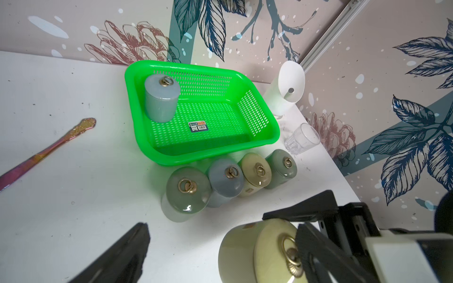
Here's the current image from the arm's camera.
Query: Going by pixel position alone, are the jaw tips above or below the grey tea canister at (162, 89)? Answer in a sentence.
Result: In the picture, the jaw tips are below the grey tea canister at (162, 89).
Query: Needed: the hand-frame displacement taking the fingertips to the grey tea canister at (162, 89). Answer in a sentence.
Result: The grey tea canister at (162, 89) is 13.8 cm left, 1.9 cm up and 30.8 cm forward.
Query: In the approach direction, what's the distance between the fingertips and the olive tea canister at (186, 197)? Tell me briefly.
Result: Still 13.1 cm.
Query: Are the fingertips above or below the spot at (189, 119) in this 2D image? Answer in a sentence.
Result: The fingertips appear below the spot at (189, 119) in the 2D image.
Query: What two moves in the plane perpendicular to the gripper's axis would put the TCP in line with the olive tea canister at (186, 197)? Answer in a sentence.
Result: In the gripper's frame, pointing the fingers straight at the olive tea canister at (186, 197) calls for a shift of 6.1 cm left and 11.1 cm down.
